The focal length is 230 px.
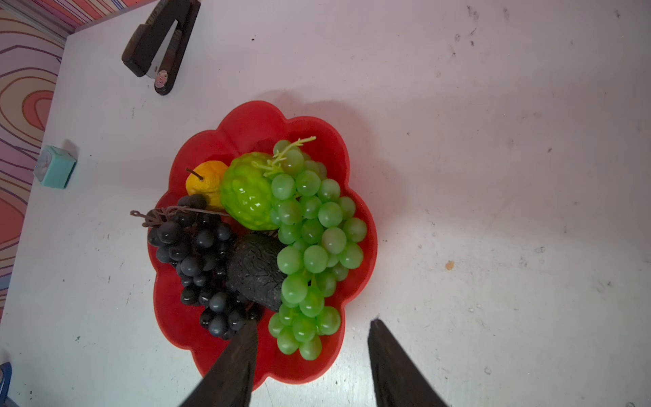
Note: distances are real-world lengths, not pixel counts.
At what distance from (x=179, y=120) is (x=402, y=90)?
318 mm

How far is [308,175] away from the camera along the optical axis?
0.173 meters

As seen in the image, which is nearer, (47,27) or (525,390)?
(525,390)

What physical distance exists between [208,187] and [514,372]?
29.5cm

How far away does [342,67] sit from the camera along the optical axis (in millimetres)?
262

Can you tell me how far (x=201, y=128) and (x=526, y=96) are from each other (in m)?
0.370

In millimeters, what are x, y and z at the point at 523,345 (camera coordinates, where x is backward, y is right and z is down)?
(-172, 159, 101)

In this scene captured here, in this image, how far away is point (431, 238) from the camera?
20.4cm

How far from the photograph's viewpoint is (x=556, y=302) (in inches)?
6.64

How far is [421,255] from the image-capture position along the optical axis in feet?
0.672

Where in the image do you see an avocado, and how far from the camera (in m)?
(255, 271), 0.202 m

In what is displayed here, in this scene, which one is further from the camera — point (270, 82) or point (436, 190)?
point (270, 82)

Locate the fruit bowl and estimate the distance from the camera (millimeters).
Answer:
(254, 119), 243 millimeters

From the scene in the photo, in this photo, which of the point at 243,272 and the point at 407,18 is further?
the point at 407,18

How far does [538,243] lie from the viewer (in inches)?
6.97

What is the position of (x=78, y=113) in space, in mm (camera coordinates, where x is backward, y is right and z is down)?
(-469, -483, -175)

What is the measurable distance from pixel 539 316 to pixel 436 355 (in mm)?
80

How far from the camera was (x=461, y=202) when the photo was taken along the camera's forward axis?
0.654 feet

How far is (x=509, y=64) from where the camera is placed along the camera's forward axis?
0.202m
